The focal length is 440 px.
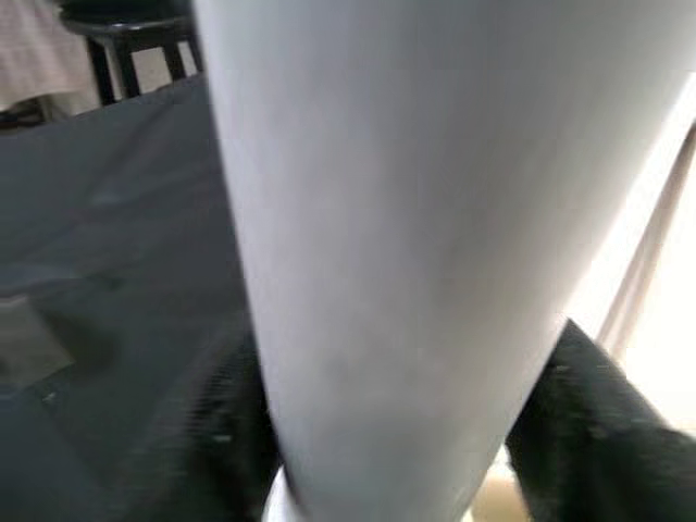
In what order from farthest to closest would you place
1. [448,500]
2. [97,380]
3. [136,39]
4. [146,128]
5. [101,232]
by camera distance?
[136,39]
[146,128]
[101,232]
[97,380]
[448,500]

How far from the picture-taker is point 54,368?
0.587 feet

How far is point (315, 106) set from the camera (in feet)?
0.14

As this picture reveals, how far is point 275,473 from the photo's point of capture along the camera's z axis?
7.0cm

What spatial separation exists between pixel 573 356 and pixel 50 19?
1010 mm

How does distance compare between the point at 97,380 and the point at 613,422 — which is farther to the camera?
the point at 97,380

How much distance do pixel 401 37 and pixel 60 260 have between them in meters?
0.25

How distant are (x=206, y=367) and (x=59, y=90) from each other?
100.7 centimetres

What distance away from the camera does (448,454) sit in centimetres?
6.0

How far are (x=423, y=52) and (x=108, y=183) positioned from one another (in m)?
0.30

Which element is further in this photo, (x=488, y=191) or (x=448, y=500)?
(x=448, y=500)

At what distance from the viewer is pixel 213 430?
5.7 cm

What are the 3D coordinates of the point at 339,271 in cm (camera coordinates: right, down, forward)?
(-0.1, 0.2, 5.3)

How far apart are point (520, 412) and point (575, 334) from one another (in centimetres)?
1.5

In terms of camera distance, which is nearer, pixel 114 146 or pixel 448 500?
pixel 448 500

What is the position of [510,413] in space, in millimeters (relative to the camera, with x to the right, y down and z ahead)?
(24, 23, 63)

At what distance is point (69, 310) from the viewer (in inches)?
8.03

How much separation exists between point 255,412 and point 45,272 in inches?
8.37

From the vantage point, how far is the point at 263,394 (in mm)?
65

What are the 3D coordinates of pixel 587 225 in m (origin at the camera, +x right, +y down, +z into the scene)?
(0.028, -0.004, 0.051)

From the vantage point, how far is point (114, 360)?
18.6 centimetres

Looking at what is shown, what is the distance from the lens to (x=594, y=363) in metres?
0.06

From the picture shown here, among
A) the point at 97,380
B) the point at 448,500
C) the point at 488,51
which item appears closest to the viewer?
the point at 488,51
